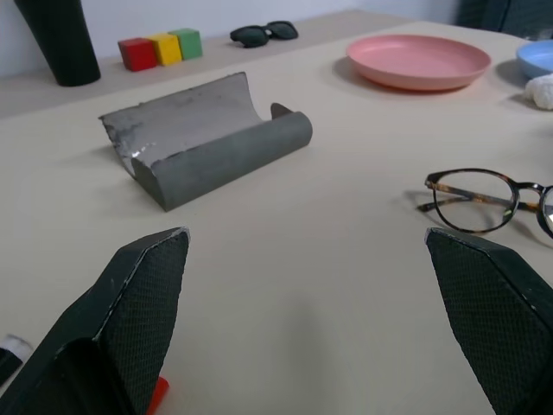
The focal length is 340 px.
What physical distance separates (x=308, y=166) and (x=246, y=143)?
0.057m

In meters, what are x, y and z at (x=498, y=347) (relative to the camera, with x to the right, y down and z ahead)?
(0.046, 0.028, 0.069)

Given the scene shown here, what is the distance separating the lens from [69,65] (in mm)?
467

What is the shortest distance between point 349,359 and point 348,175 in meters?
0.158

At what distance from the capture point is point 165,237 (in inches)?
3.38

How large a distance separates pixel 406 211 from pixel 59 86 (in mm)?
507

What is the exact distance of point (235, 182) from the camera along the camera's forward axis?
279 mm

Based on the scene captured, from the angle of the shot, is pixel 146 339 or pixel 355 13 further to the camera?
pixel 355 13

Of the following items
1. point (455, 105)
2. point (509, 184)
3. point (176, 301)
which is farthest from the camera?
point (455, 105)

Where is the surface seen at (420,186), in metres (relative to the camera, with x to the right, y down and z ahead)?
(0.114, -0.018, 0.264)

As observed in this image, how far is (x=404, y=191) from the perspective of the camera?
259mm

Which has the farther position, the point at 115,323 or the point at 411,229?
the point at 411,229

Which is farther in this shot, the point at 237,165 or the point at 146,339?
the point at 237,165

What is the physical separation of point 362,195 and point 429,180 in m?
0.048

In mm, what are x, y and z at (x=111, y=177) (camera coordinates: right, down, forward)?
(-138, -27, 289)

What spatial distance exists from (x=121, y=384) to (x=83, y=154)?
313mm

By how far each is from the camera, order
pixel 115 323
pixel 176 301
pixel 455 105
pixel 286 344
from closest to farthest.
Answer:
pixel 115 323 < pixel 176 301 < pixel 286 344 < pixel 455 105

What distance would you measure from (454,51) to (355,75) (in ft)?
0.527

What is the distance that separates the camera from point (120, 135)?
0.974 ft

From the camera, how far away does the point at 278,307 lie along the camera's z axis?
0.183m

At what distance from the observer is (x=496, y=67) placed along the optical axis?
0.481 meters

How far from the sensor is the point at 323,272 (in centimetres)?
20.1

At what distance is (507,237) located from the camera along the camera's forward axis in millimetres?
218
